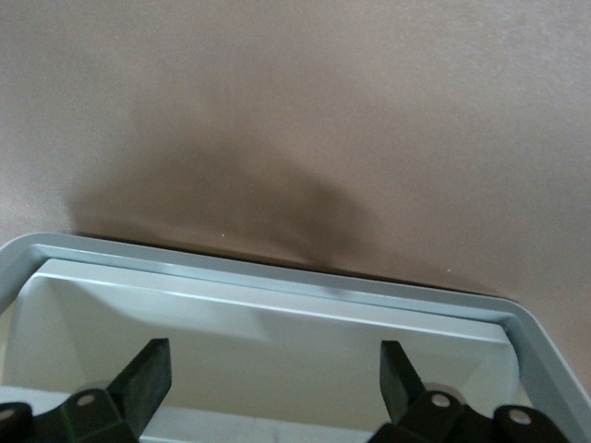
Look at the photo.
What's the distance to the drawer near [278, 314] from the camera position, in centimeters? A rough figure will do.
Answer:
approx. 18 centimeters
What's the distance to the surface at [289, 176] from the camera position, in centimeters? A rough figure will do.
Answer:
approx. 17 centimeters
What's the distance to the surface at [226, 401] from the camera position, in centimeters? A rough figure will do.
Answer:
approx. 24 centimeters
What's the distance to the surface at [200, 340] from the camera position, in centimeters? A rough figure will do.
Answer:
approx. 20 centimeters
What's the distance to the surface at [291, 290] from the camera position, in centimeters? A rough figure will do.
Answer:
approx. 19 centimeters
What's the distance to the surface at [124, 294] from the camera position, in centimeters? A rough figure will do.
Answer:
approx. 18 centimeters
